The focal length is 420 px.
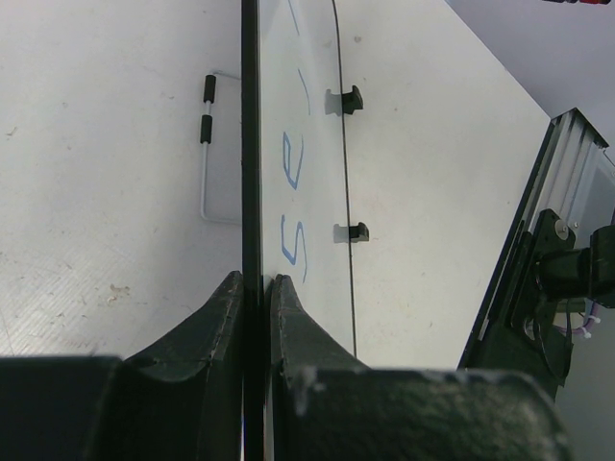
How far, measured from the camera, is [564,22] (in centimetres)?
61.8

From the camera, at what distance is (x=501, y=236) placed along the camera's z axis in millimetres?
569

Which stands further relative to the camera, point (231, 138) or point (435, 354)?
point (435, 354)

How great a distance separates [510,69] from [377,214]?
16.24 inches

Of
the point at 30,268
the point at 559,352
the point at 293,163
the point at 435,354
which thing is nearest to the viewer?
the point at 293,163

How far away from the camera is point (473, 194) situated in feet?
1.832

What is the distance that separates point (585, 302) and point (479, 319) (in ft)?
0.693

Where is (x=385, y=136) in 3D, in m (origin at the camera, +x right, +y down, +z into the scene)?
(0.092, -0.111, 0.504)

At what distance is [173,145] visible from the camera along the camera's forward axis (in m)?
0.375

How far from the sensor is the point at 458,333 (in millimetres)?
499

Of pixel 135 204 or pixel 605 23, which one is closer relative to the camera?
pixel 135 204

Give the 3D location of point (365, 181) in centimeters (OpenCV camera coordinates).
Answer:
(6.4, -5.4, 47.5)

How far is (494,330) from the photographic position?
51.8 centimetres

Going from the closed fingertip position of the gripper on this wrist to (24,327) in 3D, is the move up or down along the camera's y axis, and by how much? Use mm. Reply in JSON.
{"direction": "down", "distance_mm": 54}

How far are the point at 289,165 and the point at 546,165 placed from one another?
0.594 meters

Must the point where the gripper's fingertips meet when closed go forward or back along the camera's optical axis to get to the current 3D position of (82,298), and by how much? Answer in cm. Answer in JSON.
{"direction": "forward", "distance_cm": 16.6}

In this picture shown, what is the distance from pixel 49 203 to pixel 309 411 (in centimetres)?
35.4

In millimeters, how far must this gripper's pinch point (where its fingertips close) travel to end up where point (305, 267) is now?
48

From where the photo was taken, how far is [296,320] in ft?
0.319

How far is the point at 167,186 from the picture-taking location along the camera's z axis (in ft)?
1.199

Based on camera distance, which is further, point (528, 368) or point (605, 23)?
point (605, 23)

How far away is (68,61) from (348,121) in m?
0.288

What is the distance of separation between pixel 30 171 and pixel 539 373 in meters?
0.608

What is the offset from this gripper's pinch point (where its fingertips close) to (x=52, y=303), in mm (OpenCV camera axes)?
(-180, 37, 156)

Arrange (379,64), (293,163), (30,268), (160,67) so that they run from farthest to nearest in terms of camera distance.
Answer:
(379,64) > (160,67) > (30,268) > (293,163)

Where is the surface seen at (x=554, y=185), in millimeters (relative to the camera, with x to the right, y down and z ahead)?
(367, -66, 646)

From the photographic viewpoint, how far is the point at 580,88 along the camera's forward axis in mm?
684
